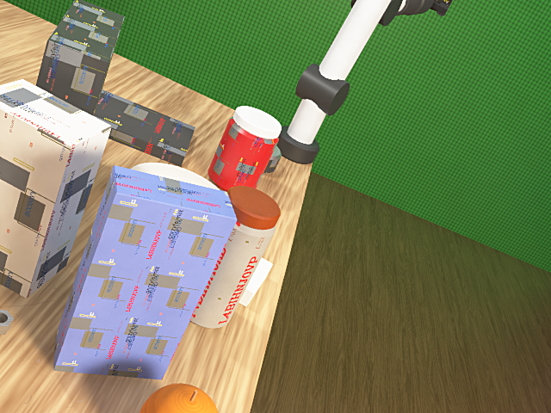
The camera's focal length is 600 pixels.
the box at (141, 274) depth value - 0.46 m
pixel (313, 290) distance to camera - 2.46 m
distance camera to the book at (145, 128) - 0.91 m
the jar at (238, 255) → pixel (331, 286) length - 2.02 m
